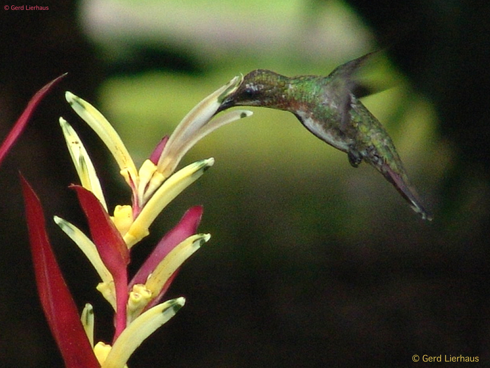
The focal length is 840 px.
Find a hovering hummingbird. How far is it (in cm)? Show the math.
Position in the image: (329, 118)
Edges: (253, 71), (431, 216)
Span in the image = √((431 − 253)² + (216 − 71)²) = 230 px
Actual span ≈ 10.0 cm
Depth = focal length × actual span / span in the image = 840 × 10.0 / 230 = 36.5 cm
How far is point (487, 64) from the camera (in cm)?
51.2
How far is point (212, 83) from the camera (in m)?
0.499
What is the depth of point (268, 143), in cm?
51.0
